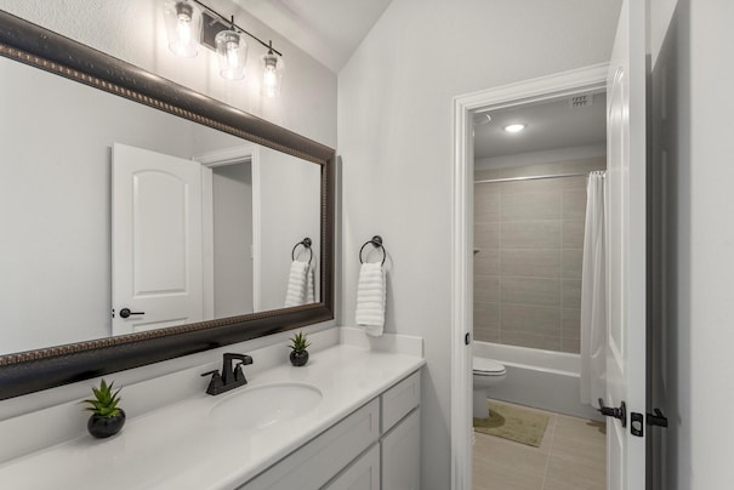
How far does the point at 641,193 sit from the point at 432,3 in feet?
4.87

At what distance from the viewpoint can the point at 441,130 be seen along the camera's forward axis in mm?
1800

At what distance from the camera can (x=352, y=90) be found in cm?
208

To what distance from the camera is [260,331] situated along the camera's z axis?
5.35ft

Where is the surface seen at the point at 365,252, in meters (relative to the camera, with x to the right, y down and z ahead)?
(-0.01, 0.04, 2.03)

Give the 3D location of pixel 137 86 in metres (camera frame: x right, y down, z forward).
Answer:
(-0.75, -0.52, 1.20)

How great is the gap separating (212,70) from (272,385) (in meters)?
1.28

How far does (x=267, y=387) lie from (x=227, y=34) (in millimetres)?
1396

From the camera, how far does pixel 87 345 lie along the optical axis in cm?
107

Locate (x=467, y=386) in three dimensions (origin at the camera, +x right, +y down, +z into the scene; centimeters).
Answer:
(48, 68, 175)

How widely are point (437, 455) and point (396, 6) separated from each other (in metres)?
2.30

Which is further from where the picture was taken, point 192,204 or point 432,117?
point 432,117

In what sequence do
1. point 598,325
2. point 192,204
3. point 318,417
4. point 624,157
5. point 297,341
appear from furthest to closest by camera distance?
point 598,325
point 297,341
point 192,204
point 318,417
point 624,157

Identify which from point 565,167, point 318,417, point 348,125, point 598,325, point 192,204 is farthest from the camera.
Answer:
point 565,167

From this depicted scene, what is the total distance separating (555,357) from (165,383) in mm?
3161

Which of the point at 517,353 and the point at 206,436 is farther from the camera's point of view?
the point at 517,353

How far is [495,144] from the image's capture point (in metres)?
3.36

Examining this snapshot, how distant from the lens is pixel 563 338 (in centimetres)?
330

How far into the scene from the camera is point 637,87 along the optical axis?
878 millimetres

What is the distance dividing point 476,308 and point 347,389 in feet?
9.01

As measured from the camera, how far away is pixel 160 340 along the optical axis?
49.3 inches

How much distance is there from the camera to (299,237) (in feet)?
6.21

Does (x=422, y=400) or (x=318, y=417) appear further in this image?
(x=422, y=400)
